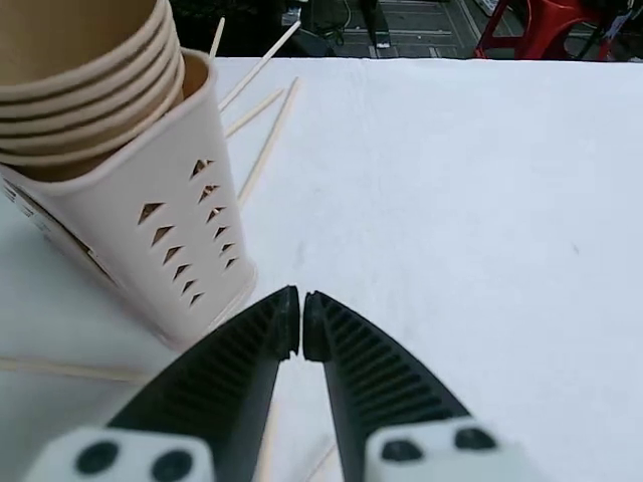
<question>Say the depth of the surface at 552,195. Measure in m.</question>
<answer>0.353 m</answer>
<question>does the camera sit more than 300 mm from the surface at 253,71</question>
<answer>Yep</answer>
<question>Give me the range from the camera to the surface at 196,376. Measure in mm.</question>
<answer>98 mm</answer>
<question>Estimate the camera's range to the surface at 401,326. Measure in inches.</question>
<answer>11.1 in</answer>
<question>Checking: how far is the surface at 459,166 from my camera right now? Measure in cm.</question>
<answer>36.7 cm</answer>
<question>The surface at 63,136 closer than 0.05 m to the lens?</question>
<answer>Nope</answer>
